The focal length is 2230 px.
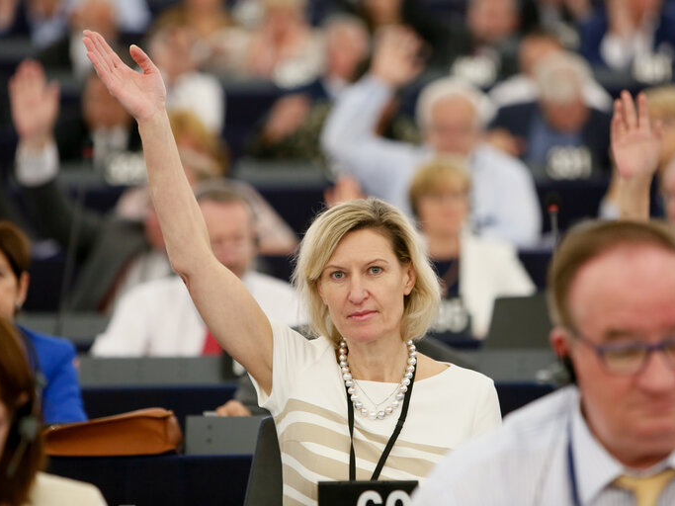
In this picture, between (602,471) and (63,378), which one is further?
(63,378)

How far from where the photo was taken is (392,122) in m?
13.8

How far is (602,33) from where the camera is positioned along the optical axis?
17321mm

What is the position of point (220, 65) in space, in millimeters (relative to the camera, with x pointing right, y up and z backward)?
(-912, 1465, -17425)

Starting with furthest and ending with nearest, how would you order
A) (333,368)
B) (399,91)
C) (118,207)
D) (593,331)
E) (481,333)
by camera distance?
(399,91) → (118,207) → (481,333) → (333,368) → (593,331)

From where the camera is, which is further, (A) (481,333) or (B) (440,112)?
(B) (440,112)

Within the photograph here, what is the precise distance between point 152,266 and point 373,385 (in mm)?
5224

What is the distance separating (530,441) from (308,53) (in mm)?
13982

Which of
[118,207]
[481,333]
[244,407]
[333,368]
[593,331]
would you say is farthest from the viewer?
[118,207]

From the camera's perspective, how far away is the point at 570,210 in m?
12.4

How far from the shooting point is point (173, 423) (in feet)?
18.0

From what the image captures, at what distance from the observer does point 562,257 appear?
307 cm

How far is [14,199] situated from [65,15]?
5865 mm

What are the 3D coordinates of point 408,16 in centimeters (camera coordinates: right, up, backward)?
(57, 189, -1778)

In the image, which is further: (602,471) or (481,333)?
(481,333)

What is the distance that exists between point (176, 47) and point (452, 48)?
3097mm

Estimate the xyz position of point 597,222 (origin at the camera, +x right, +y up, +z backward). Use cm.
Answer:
(37, 4, -317)

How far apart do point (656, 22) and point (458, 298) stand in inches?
343

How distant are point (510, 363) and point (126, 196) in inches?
192

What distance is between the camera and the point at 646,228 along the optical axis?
303 centimetres

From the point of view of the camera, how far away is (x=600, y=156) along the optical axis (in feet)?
44.0

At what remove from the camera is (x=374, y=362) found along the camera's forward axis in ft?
16.9

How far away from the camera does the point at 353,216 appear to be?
5171 mm
